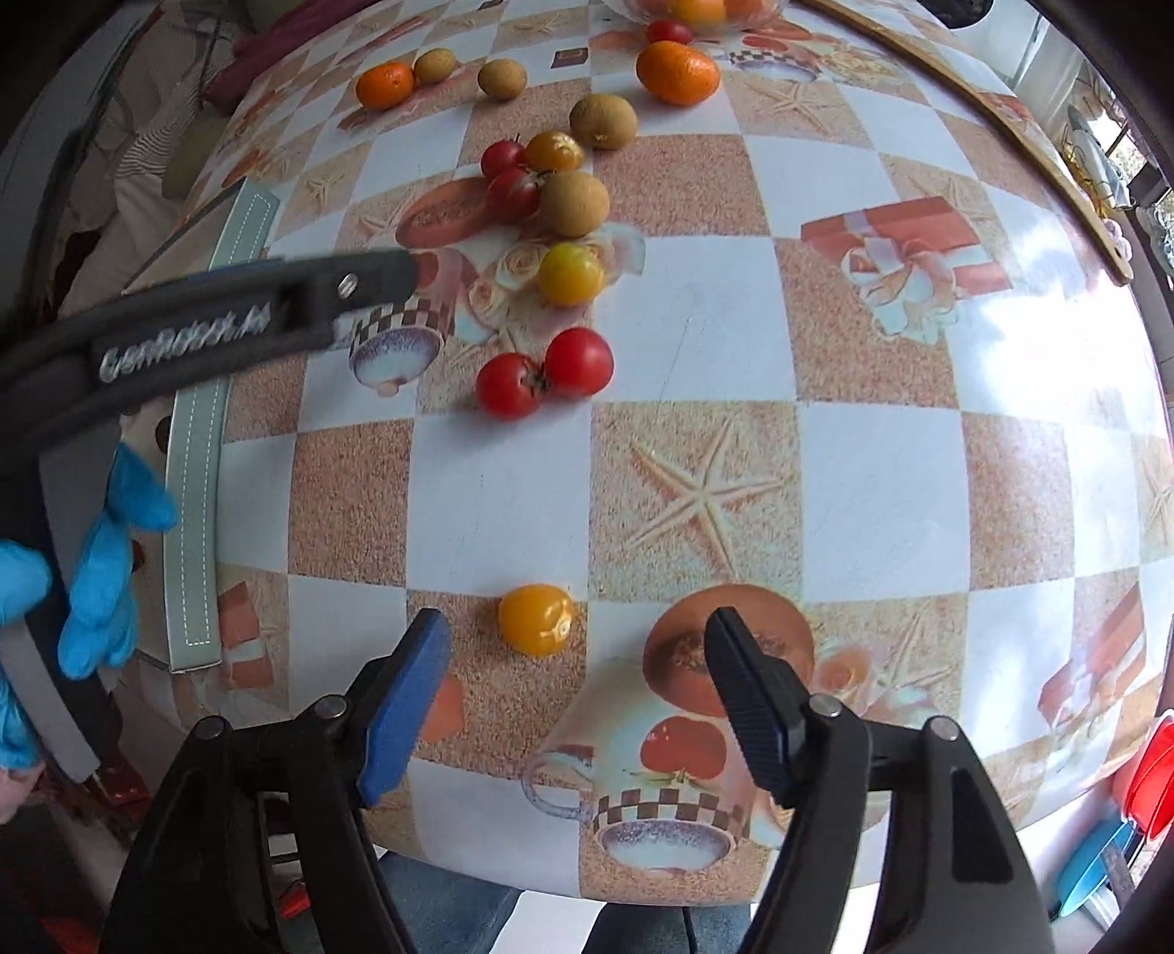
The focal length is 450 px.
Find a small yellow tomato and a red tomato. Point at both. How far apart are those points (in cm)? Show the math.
Small yellow tomato: at (536, 614), depth ≈ 12.3 cm
Red tomato: at (577, 365), depth ≈ 12.7 cm
Gap in the image plane ≈ 7.2 cm
Depth gap = 12.7 − 12.3 = 0.4 cm
Total distance = √(gap in the image plane² + depth gap²) = √(7.2² + 0.4²) = 7.2 cm
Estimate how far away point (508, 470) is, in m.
0.146
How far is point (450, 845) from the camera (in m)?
0.134
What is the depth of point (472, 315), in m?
0.155
